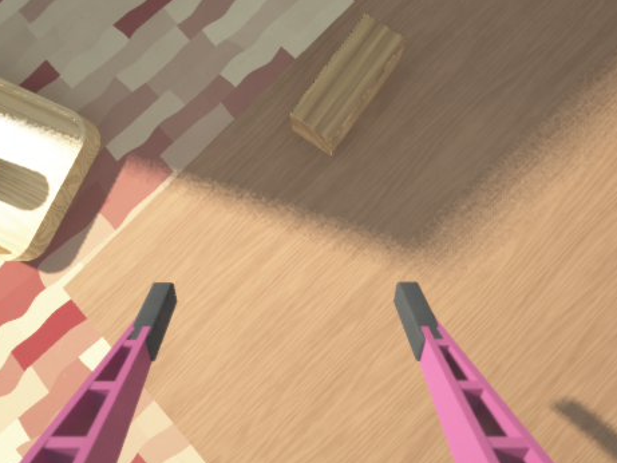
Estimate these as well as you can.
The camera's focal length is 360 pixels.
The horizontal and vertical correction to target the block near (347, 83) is 3.8 cm right and 4.1 cm up.
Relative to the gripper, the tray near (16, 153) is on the left.
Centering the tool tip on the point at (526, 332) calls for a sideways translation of 14.7 cm right.
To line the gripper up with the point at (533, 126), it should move 16.3 cm right and 1.4 cm up.
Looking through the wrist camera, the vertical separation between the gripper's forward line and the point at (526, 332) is 9.1 cm down.
